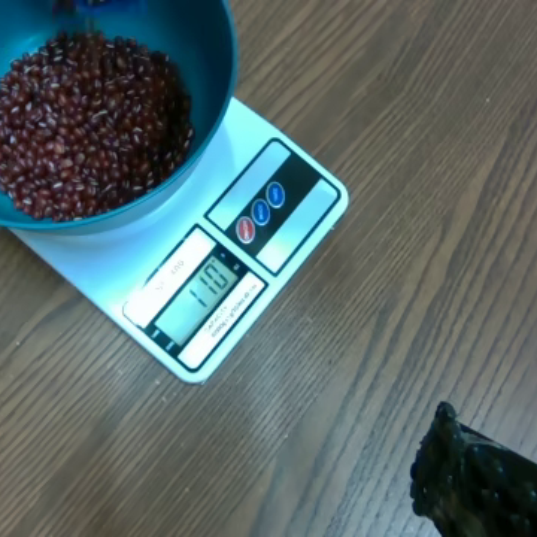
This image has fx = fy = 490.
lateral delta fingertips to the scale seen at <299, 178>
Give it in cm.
right by 6.2
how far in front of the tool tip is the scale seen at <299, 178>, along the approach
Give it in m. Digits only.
0.218
